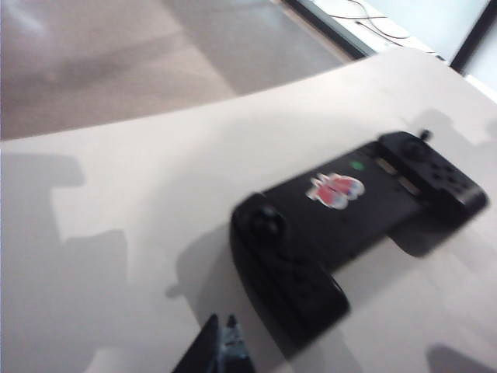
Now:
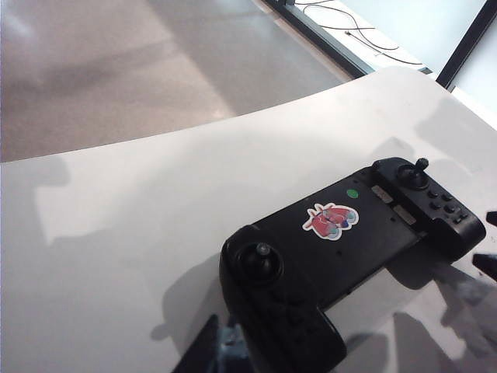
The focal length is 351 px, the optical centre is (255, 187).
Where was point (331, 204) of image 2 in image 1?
[336, 175]
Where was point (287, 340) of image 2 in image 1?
[293, 295]
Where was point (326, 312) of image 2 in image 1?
[332, 274]
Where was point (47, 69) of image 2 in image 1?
[61, 63]
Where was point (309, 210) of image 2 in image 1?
[315, 181]
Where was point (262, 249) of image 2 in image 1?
[269, 211]
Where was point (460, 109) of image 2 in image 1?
[468, 88]
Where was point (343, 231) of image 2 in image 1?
[349, 201]
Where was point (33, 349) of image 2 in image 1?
[55, 304]
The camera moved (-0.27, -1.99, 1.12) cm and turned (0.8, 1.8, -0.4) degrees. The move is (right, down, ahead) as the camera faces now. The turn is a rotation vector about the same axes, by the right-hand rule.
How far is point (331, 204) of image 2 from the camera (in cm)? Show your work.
In image 1: (336, 175)
Lens distortion: small
With the camera's turn undone = (336, 175) rotated by (-0.8, -1.8, 0.4) degrees = (325, 180)
Parallax in y = 180 - 204 = -24 px
Pixels from centre = 180 - 187 = -7 px
Depth = (focal length * move down - pixels from centre * move ahead) / parallax = (351 * (-1.99) - (-7) * 1.12) / (-24) = (-698.49 - (-7.84)) / (-24) = -690.65 / (-24) = 28.8 cm
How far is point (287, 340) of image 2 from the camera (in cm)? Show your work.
In image 1: (293, 295)
Lens distortion: small
With the camera's turn undone = (293, 295) rotated by (-0.8, -1.8, 0.4) degrees = (281, 300)
Parallax in y = 300 - 340 = -40 px
Pixels from centre = 300 - 187 = 113 px
Depth = (focal length * move down - pixels from centre * move ahead) / parallax = (351 * (-1.99) - 113 * 1.12) / (-40) = (-698.49 - 126.56) / (-40) = -825.05 / (-40) = 20.6 cm
